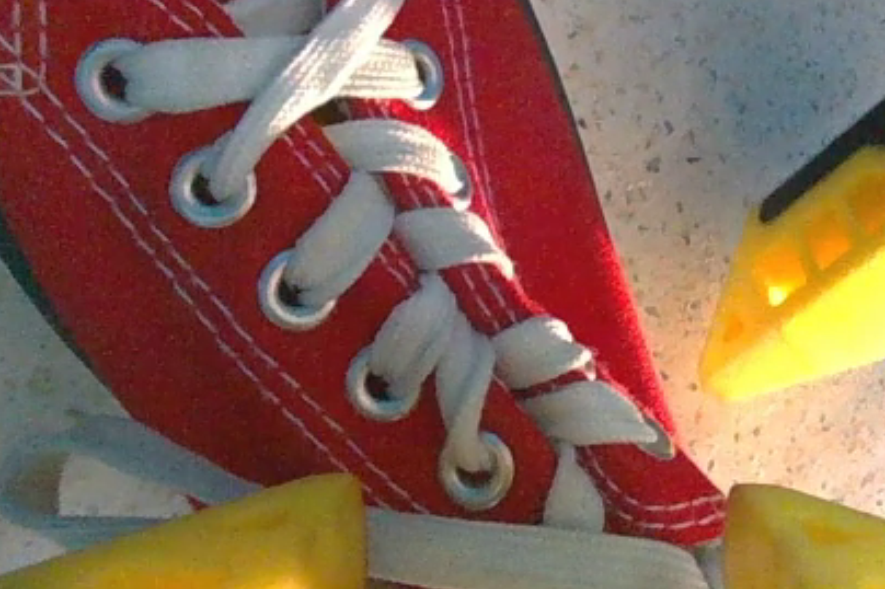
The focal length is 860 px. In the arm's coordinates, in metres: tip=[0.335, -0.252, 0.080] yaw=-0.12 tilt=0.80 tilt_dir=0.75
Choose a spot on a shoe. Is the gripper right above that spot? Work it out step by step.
Shoe: at (185, 3)
Where the gripper would land: (517, 517)
Offset right in the image ≈ -0.035 m
Offset up in the image ≈ 0.059 m
Image right, in the arm's axes = (cos(yaw), sin(yaw)) = (cos(-0.12), sin(-0.12)) = (0.993, -0.120)
Image up, in the arm's axes = (-sin(yaw), cos(yaw)) = (0.120, 0.993)
Move = offset right * image right + offset up * image up = -0.035 * (0.993, -0.120) + 0.059 * (0.120, 0.993) = (-0.028, 0.063) m
Goal = tip + move = (0.335, -0.252) + (-0.028, 0.063) = (0.307, -0.189) m
Length of the move = sqrt((-0.028)^2 + 0.063^2) = 0.069 m
Lined up (within 0.02 m)? 0.069 >= 0.02, so no
